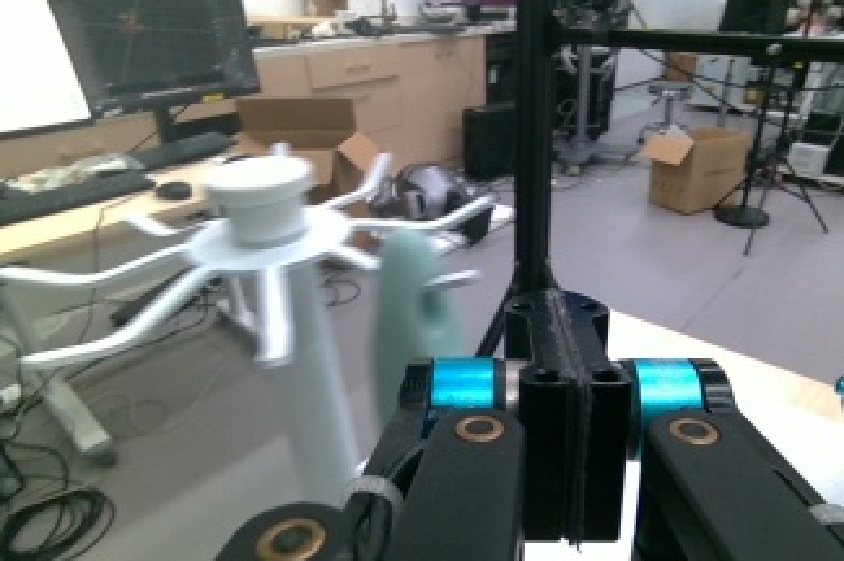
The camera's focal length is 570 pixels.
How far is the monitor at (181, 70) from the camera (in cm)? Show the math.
Real size ≈ 49.2 cm
Edges: (76, 70), (255, 70)
Size in pixels = 255 - 76 = 179 px
Depth = focal length × real size / size in pixels = 570 × 49.2 / 179 = 156.7 cm
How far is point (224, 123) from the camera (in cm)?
237.3
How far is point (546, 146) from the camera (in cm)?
155.9
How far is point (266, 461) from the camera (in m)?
1.508
